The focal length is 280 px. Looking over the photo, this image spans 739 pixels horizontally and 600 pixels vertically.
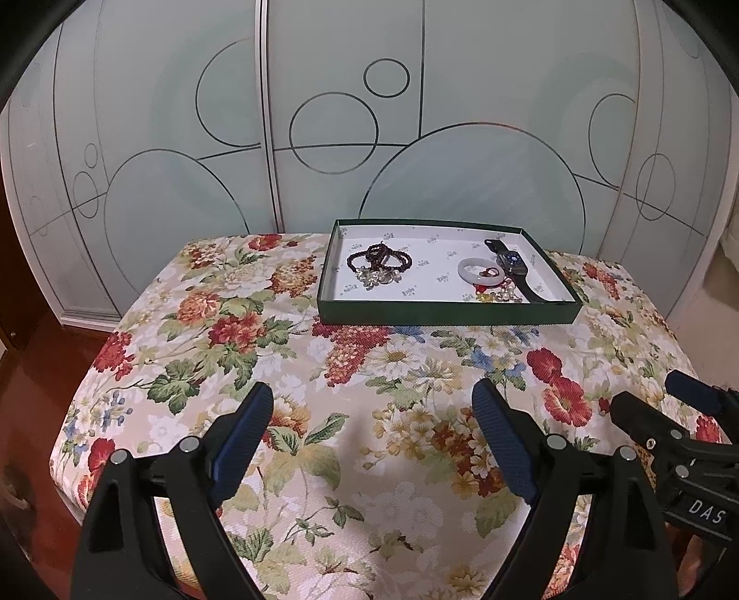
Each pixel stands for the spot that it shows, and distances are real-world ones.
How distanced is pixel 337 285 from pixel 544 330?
26.7 centimetres

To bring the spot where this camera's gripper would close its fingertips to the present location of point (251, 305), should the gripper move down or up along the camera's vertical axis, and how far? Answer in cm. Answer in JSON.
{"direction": "up", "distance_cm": 4.0}

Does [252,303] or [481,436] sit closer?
[481,436]

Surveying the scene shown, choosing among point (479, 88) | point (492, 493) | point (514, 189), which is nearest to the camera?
point (492, 493)

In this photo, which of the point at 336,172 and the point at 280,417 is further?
the point at 336,172

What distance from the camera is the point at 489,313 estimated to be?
29.2 cm

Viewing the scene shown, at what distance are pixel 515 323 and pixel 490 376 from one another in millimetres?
89

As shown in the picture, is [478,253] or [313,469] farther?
[478,253]

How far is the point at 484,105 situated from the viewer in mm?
343

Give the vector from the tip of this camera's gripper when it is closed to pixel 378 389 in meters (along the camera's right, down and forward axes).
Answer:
(0.006, 0.036, 0.116)

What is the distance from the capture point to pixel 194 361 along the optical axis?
26.0 cm

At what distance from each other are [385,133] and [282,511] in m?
0.50

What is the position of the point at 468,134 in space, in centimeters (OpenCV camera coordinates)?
(15.8, -28.9, 38.1)

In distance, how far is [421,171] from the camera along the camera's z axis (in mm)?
432

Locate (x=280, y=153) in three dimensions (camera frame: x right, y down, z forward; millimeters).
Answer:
(-158, -270, 414)

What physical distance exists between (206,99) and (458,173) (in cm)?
47.4

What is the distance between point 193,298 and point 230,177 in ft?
0.84

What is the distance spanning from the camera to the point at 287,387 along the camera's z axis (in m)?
0.24

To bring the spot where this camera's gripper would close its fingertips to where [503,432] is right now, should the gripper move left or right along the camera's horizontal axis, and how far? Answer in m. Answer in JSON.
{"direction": "right", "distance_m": 0.045}

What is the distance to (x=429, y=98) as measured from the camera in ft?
1.14

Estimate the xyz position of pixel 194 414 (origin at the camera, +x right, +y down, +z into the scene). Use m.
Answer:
(-0.167, 0.098, 0.213)

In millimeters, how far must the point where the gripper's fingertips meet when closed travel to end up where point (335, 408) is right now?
115

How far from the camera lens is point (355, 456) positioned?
7.80 inches

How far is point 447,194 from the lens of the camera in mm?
457

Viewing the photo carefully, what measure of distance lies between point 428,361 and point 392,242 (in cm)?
23.6

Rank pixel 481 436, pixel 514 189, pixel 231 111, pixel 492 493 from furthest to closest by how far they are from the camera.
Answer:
pixel 514 189, pixel 231 111, pixel 481 436, pixel 492 493

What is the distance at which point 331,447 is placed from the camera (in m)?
0.20
